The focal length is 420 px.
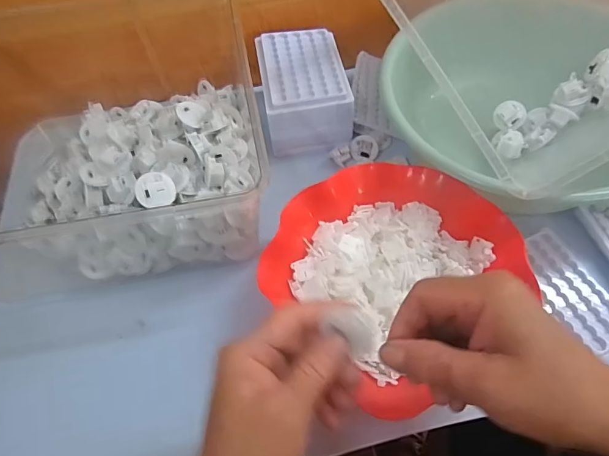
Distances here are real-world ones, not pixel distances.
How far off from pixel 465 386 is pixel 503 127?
0.35m

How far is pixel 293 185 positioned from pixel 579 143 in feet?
1.06

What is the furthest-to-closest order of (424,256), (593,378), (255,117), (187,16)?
(187,16) → (424,256) → (255,117) → (593,378)

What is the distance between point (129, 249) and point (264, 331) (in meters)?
0.22

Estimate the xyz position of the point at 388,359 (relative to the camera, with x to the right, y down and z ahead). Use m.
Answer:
(0.045, 0.071, 0.222)

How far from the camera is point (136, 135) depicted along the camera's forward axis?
1.427 ft

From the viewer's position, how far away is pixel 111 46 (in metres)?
0.53

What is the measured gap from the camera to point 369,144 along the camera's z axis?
1.632ft

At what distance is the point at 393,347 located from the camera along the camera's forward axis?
22.3 centimetres

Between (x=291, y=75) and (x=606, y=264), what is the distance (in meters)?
0.38

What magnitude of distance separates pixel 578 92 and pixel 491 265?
211 mm

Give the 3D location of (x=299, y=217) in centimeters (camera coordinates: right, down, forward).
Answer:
(-0.4, -1.0, 40.1)

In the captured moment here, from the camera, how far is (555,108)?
0.43 meters

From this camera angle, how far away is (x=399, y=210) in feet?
1.38

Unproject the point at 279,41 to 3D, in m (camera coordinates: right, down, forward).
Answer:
(-0.030, -0.226, 0.503)

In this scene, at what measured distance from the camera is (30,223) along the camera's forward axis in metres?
0.46

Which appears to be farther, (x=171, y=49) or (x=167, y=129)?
(x=171, y=49)

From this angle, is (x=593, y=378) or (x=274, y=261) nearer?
(x=593, y=378)

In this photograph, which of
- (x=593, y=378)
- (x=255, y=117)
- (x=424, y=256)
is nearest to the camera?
(x=593, y=378)

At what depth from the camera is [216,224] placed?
0.36 metres

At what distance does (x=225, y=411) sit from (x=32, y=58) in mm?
526

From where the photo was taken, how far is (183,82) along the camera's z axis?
0.56m

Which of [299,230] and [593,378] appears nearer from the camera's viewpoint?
[593,378]
